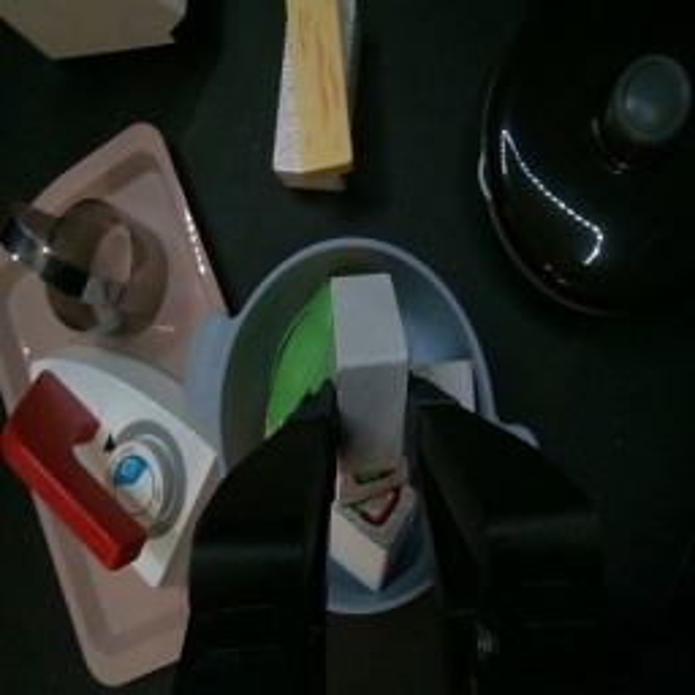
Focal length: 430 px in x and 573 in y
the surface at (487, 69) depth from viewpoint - 29 centimetres.
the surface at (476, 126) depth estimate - 29 centimetres.
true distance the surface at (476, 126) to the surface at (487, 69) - 3 centimetres.
